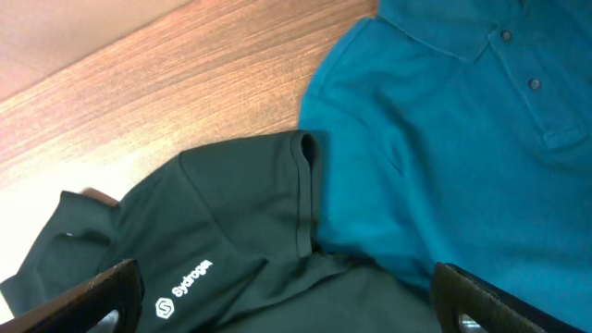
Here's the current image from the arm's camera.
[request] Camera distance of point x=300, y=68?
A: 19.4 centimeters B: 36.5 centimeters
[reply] B
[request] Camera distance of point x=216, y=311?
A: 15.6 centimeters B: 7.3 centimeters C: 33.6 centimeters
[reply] C
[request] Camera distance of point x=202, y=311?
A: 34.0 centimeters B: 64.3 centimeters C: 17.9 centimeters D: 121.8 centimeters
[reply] A
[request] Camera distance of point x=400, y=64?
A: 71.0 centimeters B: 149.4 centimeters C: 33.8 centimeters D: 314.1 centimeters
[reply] C
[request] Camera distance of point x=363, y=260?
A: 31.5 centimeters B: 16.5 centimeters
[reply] A
